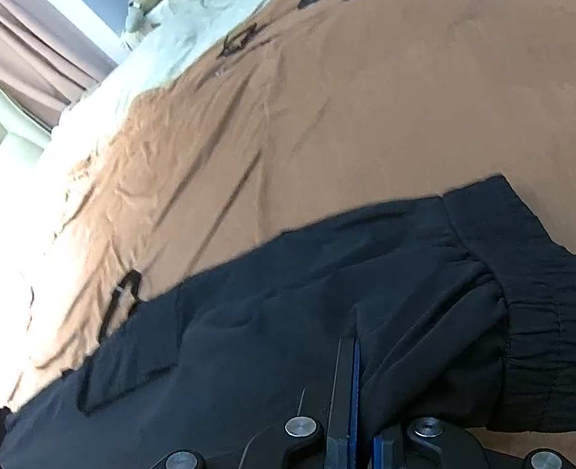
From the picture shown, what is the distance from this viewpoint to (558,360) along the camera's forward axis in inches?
3.45

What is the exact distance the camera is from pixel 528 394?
9.1 centimetres

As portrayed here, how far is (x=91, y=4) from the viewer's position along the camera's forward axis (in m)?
1.37

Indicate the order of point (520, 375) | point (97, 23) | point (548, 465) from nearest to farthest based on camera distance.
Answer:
1. point (548, 465)
2. point (520, 375)
3. point (97, 23)

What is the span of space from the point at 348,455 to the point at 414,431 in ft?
0.05

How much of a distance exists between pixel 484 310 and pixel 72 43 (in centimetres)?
184.2

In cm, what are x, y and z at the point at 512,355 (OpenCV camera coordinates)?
(6.2, 3.4, 9.3)

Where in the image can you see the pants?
(303, 320)

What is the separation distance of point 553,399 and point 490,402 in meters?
0.02

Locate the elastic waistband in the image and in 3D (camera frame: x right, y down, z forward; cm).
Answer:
[560, 323], at (7.8, 2.5, 9.1)

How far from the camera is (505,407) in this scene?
0.09m

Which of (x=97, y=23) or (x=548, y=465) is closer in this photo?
(x=548, y=465)

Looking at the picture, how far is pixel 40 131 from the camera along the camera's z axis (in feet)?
5.25

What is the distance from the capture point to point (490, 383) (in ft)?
0.30

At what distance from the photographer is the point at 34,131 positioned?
62.38 inches

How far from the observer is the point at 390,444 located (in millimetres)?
74

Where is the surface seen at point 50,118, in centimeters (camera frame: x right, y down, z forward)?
(-114.8, -54.5, 155.9)

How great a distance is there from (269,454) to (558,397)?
0.276ft
